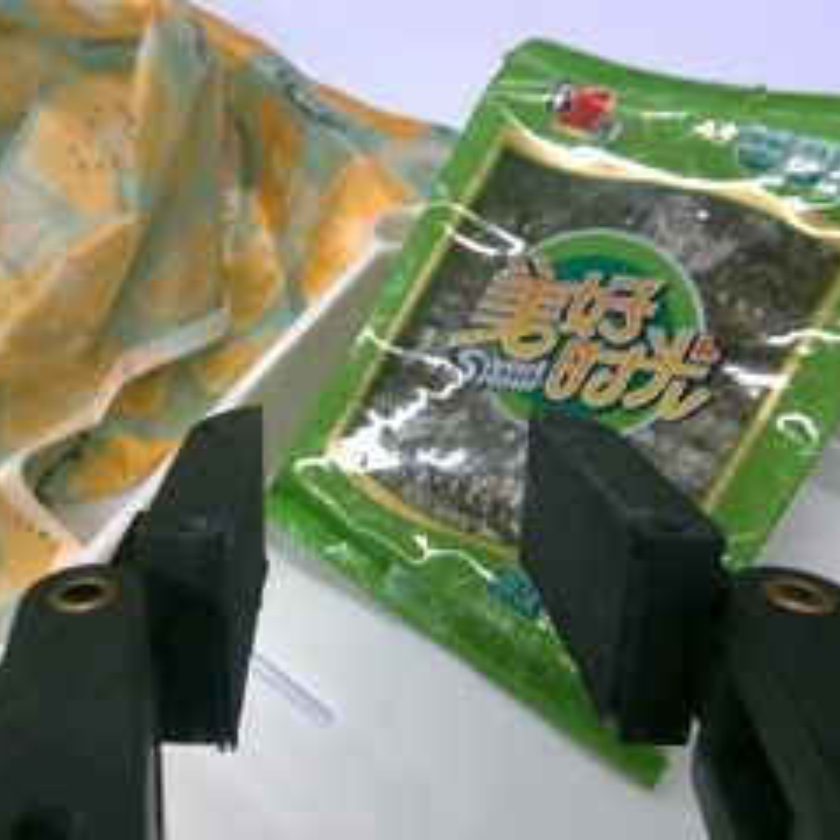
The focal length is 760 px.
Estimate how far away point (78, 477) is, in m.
0.219
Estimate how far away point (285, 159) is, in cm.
25.3
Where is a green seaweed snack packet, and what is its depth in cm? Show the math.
Pixel: (680, 243)
Endpoints: (436, 191), (828, 436)
Span in pixels = sqrt((828 - 436)^2 + (436 - 191)^2) = 462 px
Real span ≈ 10.5 cm
Depth = focal length * real span / span in pixels = 760 * 10.5 / 462 = 17.3 cm
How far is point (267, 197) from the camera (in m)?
0.262
